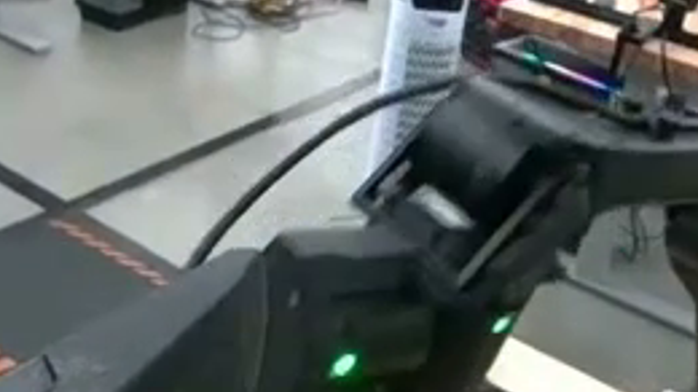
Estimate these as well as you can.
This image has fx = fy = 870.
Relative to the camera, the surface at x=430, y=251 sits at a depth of 0.357 m.
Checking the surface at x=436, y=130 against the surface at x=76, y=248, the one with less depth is the surface at x=436, y=130.
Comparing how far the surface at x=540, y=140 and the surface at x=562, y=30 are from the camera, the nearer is the surface at x=540, y=140.
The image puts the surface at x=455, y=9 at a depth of 1.014 m.
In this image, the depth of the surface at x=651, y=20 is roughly 2.371 m.
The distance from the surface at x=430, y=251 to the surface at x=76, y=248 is 2.333 m.
